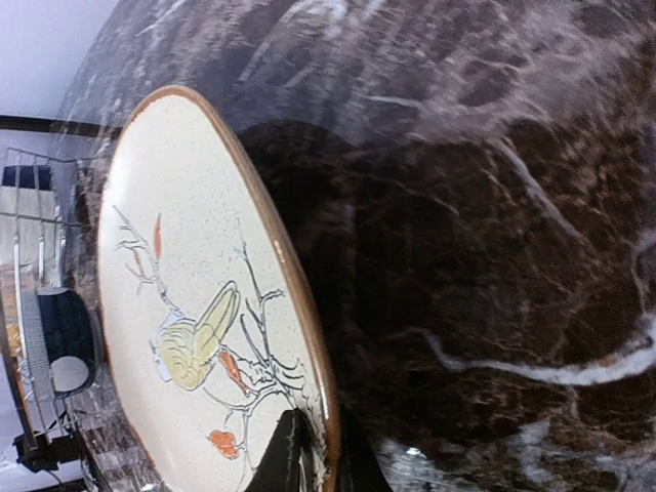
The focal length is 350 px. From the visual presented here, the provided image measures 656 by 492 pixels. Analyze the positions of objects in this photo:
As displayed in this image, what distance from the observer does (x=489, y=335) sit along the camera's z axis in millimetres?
77

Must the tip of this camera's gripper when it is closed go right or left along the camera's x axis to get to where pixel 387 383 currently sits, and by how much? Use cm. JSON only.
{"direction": "right", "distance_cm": 2.0}

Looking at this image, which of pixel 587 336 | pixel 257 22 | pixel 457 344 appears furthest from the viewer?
pixel 257 22

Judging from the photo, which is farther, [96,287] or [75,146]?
[75,146]

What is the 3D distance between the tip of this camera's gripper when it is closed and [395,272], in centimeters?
4.9

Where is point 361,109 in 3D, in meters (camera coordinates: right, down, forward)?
(0.013, -0.041, 0.099)

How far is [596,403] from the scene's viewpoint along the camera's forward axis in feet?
0.190

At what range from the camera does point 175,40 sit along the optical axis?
0.183 meters

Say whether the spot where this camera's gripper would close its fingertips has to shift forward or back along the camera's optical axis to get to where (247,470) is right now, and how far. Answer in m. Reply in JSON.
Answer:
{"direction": "forward", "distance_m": 0.030}

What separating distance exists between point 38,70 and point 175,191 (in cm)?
63.6

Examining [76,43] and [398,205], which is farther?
[76,43]

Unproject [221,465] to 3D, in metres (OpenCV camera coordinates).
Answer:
(-0.045, 0.102, 0.137)

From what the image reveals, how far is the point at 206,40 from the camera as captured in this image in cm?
15.8

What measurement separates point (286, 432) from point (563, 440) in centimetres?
6.9

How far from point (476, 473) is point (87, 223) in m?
0.385

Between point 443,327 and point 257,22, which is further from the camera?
point 257,22

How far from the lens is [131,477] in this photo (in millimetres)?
302

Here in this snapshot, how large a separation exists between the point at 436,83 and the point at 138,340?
0.642 feet

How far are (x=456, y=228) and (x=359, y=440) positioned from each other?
5.6 centimetres

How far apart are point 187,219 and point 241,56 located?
0.247 ft

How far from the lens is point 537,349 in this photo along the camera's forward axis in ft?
0.226

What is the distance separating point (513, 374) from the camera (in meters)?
0.073

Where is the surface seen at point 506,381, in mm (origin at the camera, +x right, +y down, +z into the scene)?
(46, 33, 73)

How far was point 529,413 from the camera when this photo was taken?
0.069 m

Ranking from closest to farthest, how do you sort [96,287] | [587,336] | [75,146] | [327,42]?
[587,336] < [327,42] < [96,287] < [75,146]

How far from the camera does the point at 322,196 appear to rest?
11.0 centimetres

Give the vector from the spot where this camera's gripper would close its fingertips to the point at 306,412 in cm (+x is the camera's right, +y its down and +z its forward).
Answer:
(-0.4, -0.6, -0.3)
